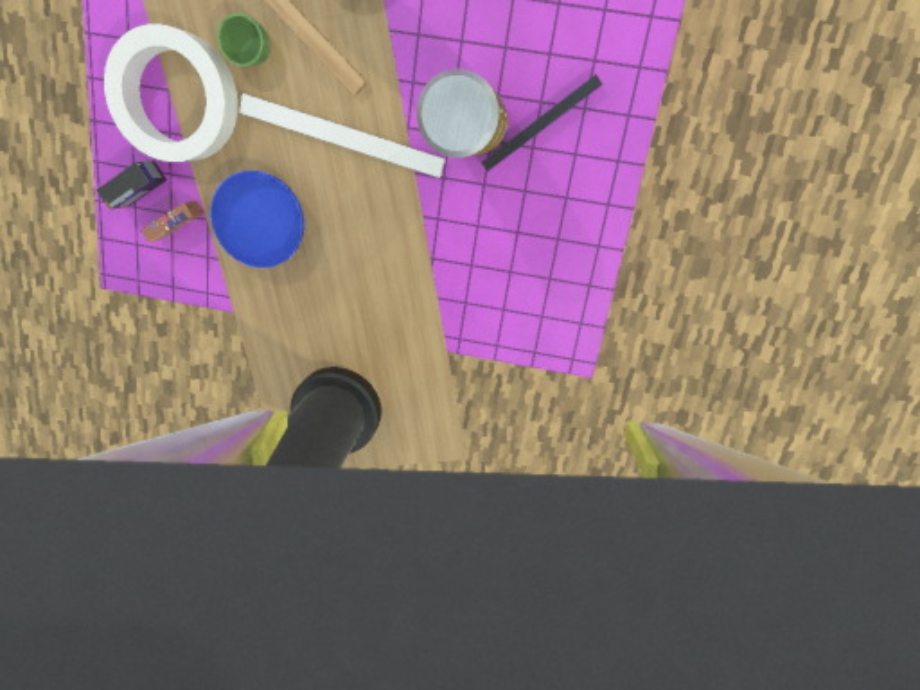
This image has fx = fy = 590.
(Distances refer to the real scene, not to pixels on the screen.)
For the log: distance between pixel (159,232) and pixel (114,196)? 47 mm
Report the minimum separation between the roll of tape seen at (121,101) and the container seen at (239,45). 10 mm
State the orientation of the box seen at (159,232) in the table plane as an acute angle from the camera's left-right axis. 28 deg
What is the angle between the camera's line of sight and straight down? 20 deg
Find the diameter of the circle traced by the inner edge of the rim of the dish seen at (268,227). 84 mm
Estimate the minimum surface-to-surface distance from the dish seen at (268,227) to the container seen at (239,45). 83 mm
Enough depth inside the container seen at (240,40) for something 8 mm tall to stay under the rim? Yep
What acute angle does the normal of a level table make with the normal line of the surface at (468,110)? 0 deg
